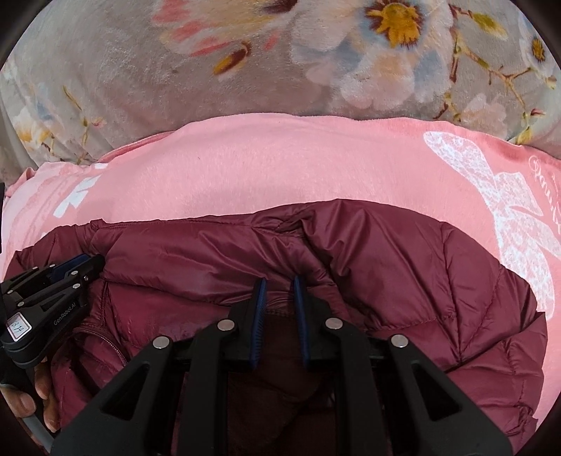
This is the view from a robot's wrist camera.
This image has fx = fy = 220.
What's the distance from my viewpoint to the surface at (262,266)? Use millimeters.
approximately 114 millimeters
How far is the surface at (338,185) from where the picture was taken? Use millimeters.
approximately 151 millimeters
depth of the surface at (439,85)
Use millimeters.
approximately 178 millimeters
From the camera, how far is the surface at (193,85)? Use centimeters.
approximately 20.4 centimeters
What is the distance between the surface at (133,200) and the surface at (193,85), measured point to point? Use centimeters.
approximately 15.3 centimeters
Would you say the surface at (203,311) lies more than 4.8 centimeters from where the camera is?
yes
